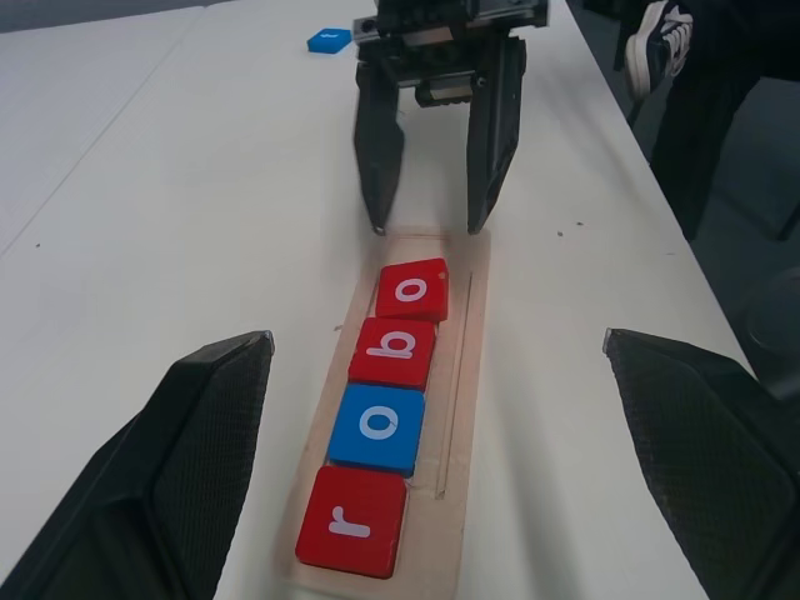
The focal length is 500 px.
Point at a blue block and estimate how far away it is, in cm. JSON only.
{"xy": [379, 419], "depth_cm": 17.7}
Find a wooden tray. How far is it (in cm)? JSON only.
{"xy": [429, 553], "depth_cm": 15.1}
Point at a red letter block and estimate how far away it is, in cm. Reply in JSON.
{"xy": [413, 288], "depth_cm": 21.7}
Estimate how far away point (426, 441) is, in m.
0.175
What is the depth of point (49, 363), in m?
0.232
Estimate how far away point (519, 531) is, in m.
0.159
